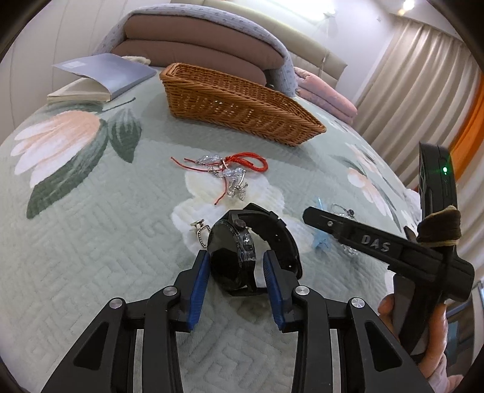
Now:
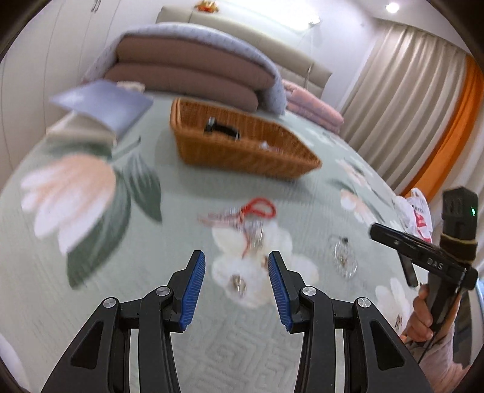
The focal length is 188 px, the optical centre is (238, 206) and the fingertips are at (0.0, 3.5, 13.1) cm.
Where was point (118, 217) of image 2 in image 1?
[90, 157]
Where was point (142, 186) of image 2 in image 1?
[122, 132]
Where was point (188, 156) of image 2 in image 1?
[176, 107]
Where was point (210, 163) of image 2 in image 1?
[200, 118]
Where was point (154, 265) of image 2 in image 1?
[112, 200]
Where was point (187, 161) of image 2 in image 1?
[176, 115]
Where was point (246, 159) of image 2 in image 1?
[241, 113]
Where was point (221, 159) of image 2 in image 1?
[213, 113]
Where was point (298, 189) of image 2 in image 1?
[298, 155]
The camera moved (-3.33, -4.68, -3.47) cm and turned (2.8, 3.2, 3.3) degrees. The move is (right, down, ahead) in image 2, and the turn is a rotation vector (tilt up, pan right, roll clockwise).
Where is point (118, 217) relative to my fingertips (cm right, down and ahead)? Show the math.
Same point in image 1: (90, 157)
Lens distortion: too large to triangulate
Depth by eye ~ 17.1 cm
Right of the camera ~ -12.8 cm
Down from the camera ~ 1.2 cm
From the fingertips = (right, down, depth) - fingertips = (-12.8, 1.2, 17.1) - (0.0, 3.5, 13.1) = (-12.8, -2.3, 4.0) cm
Would closing now pinch that exact spot? no
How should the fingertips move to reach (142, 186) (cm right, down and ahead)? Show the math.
Same point in image 1: (122, 132)
Lens distortion: too large to triangulate
Depth by eye ~ 21.3 cm
Right of the camera ~ -12.1 cm
Down from the camera ~ -2.6 cm
From the fingertips = (right, down, depth) - fingertips = (-12.1, -2.6, 21.3) - (0.0, 3.5, 13.1) = (-12.1, -6.1, 8.2) cm
Would closing now pinch that exact spot? no
